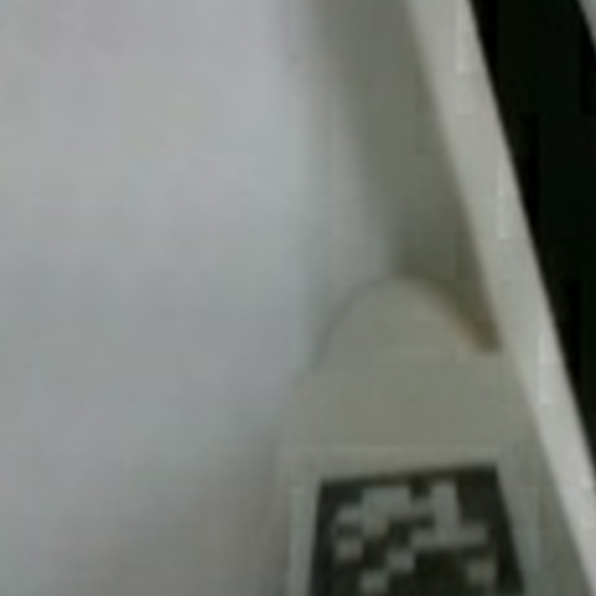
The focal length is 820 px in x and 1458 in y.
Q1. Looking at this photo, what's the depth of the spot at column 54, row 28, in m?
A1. around 0.127 m

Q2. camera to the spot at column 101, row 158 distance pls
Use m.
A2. around 0.129 m

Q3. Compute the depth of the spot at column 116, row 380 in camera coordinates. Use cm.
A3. around 13.3 cm

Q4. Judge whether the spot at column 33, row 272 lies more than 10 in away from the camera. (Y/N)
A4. N

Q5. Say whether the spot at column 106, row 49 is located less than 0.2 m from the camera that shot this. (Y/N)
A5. Y

